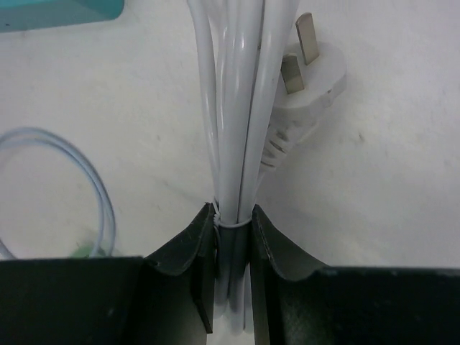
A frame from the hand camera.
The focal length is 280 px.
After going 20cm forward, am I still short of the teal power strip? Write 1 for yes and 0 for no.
0
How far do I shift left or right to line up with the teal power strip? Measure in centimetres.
About 12.2cm left, I think.
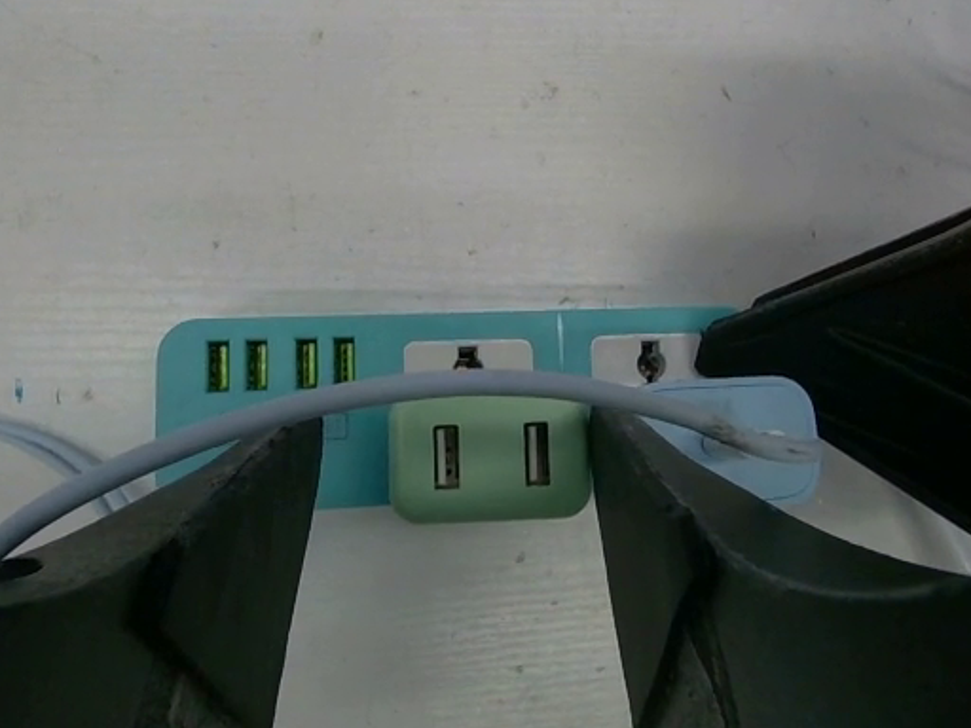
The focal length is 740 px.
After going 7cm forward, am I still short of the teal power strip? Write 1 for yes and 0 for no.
0
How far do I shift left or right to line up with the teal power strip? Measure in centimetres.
About 6.3cm left, I think.
